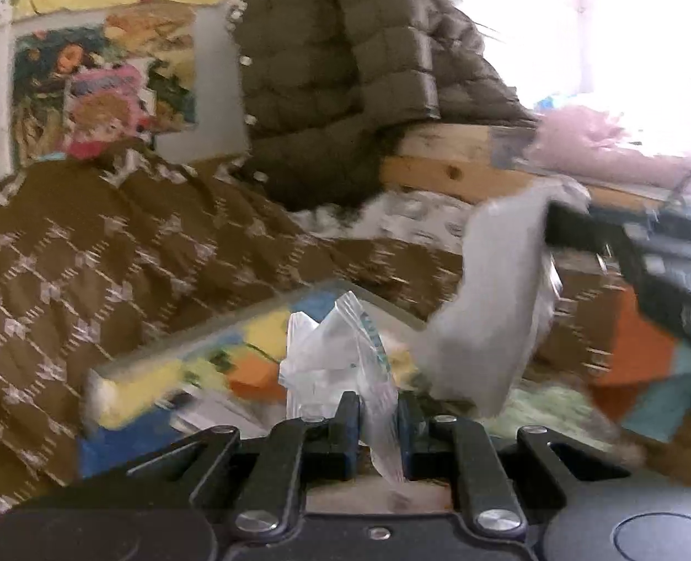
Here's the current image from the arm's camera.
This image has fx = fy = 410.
depth reading for point x=272, y=375: 34.3 centimetres.
farther item, point x=667, y=348 vs point x=589, y=75: Point x=589, y=75.
point x=115, y=56 vs point x=213, y=262 depth delta: 25.0 centimetres.
point x=526, y=27 depth: 175.3 centimetres.
depth at point x=292, y=157: 81.3 centimetres.
est. distance point x=667, y=348 to point x=213, y=262: 58.4 centimetres.
